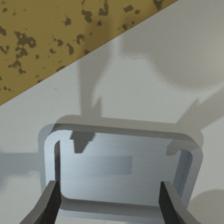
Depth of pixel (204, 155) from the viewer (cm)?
I'd estimate 13.8 centimetres.
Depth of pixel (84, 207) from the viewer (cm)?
I'd estimate 14.9 centimetres.
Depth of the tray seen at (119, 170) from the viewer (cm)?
I'd estimate 14.0 centimetres.
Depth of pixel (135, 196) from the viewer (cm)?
I'd estimate 14.9 centimetres.
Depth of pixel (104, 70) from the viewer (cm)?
I'd estimate 11.6 centimetres.
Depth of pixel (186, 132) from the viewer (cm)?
I'd estimate 13.1 centimetres.
